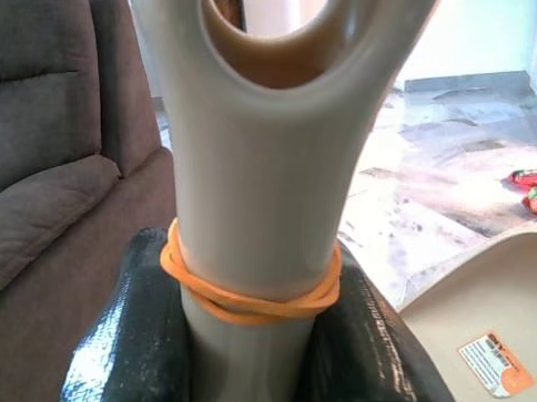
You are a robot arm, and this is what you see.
* **estimated width of the small orange-and-white sticker (meters):** 0.05
* **the small orange-and-white sticker depth from viewpoint (meters):** 0.55
